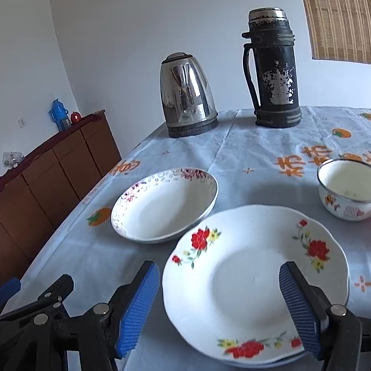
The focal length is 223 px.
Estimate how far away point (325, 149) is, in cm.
42.6
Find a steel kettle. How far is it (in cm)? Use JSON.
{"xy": [187, 94], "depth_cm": 56.4}
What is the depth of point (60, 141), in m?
1.63
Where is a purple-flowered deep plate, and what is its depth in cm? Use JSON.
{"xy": [165, 203], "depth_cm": 37.0}
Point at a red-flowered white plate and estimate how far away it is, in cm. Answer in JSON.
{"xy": [245, 276], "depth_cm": 22.8}
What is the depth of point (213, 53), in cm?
152.2
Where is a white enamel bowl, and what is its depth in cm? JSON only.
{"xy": [353, 189], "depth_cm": 30.0}
